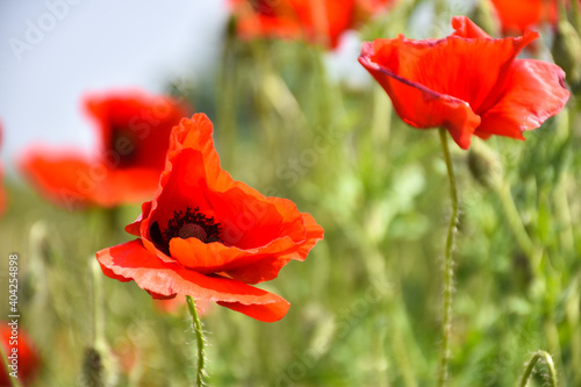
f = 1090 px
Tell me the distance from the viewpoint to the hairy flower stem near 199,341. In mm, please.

Roughly 318 millimeters.

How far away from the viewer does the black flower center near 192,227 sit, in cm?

I'd estimate 34.6 centimeters.

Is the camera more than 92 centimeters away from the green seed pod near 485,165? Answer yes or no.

no

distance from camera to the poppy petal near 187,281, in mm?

That's 311 millimeters.

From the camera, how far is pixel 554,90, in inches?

Its depth is about 14.1 inches.

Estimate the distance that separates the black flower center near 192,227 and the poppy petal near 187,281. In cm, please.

Close to 3.8 centimeters.

